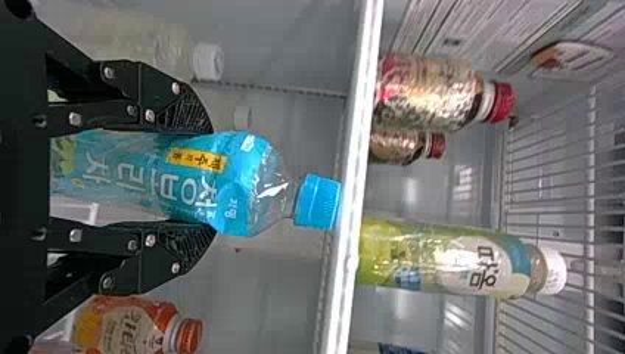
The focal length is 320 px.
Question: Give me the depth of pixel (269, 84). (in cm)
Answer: 54.1 cm

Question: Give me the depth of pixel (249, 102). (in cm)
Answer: 56.4 cm

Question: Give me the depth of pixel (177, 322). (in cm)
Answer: 37.2 cm

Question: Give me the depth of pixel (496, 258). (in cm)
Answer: 24.6 cm

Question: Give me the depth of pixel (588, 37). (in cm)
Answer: 31.6 cm

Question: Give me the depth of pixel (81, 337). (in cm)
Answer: 34.5 cm

